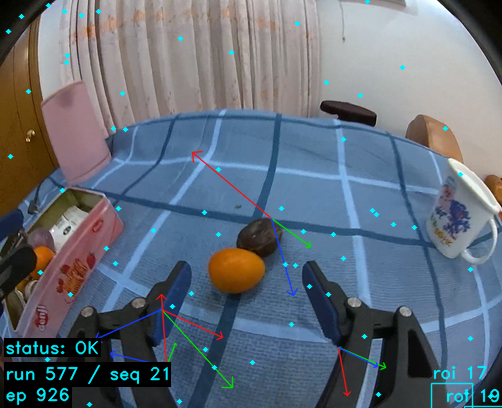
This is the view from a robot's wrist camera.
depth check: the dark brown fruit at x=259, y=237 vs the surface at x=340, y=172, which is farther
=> surface at x=340, y=172
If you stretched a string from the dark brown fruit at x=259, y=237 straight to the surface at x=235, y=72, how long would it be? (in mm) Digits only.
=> 1377
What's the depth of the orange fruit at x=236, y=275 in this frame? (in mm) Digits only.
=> 129
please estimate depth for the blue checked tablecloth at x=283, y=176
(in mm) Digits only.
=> 254
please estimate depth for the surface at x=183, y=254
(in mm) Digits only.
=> 172
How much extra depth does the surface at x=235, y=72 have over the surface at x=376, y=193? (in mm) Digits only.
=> 865
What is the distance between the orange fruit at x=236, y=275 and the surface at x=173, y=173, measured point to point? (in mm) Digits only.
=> 211
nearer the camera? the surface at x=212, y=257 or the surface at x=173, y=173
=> surface at x=212, y=257
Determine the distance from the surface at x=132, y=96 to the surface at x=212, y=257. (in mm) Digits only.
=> 1102
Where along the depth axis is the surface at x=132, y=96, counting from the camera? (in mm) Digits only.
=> 770
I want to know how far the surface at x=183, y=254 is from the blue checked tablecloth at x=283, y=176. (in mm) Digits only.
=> 164
